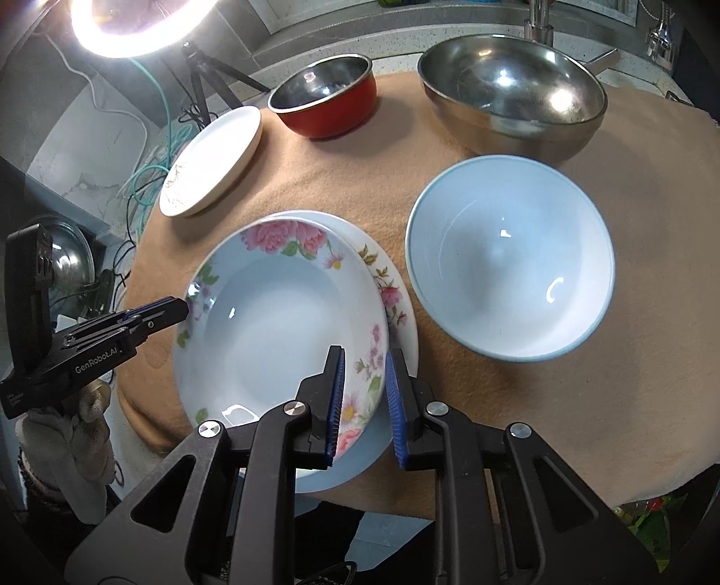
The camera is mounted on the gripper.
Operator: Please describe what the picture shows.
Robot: The picture shows several bowls and plates arranged on a cloth-covered surface, with black gripper jaws in the foreground and another gripper held by a gloved hand at the left.
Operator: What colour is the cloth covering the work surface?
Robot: Light brown.
Operator: what is distance of the steel bowl seen at (513, 94) to the camera
Roughly is fine. Write numbers in words.
Robot: seventeen centimetres
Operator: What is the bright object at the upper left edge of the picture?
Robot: It is a lit ring light.
